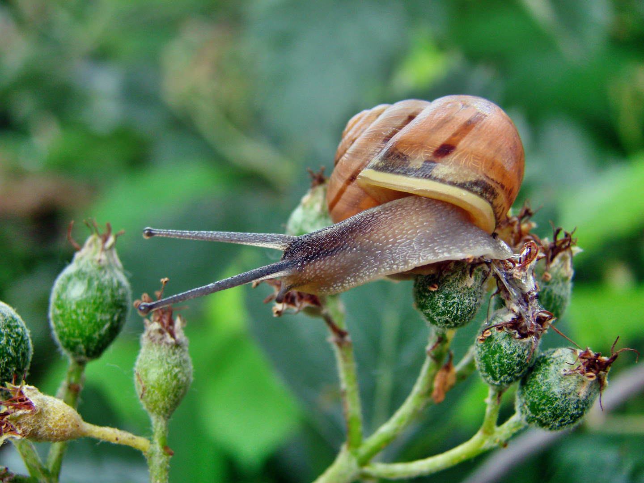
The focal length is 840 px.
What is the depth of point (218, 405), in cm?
13.4
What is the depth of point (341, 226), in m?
0.09
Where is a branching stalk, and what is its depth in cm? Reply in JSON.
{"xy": [345, 370], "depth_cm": 9.1}
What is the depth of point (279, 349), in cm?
12.2
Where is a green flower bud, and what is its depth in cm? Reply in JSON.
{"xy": [90, 298], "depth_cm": 8.8}
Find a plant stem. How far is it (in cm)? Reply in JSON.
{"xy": [459, 451], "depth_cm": 8.4}
